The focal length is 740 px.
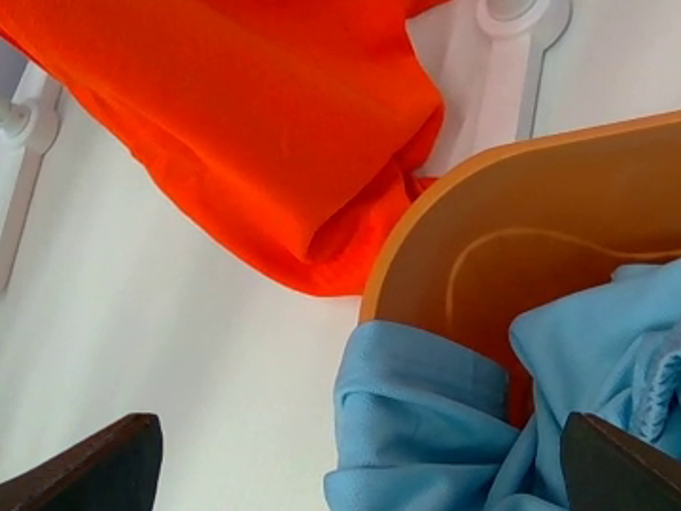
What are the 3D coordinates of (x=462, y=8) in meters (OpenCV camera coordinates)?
(0.089, -0.179, 0.556)

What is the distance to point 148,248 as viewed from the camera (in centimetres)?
64.1

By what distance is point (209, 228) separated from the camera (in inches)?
16.70

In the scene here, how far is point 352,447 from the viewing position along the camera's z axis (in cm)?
27.8

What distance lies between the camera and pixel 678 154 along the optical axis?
0.283 m

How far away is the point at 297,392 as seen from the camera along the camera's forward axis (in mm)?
508

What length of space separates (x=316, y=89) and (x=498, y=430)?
0.203 meters

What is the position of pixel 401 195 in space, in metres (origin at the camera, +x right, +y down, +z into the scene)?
(0.040, -0.037, 0.480)

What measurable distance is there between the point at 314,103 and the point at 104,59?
11.9cm

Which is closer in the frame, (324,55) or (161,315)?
(324,55)

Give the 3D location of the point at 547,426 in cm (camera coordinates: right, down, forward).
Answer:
(9.1, 7.5, 31.6)

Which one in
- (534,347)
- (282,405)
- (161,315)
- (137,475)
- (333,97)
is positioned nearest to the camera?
(137,475)

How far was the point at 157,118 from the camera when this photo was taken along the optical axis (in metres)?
0.347

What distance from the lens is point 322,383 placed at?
0.500 m

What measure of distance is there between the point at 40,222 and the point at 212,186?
0.410m

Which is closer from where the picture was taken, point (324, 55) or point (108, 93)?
point (108, 93)

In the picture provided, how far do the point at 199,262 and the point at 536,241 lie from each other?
0.329 meters

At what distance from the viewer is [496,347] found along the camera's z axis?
0.365m

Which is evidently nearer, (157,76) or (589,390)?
(589,390)

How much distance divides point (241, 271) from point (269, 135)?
0.682 ft

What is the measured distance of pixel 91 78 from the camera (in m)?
0.321

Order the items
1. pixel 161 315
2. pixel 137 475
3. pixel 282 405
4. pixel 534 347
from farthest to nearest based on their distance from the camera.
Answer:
pixel 161 315 > pixel 282 405 > pixel 534 347 > pixel 137 475

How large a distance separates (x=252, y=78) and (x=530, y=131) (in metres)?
0.199
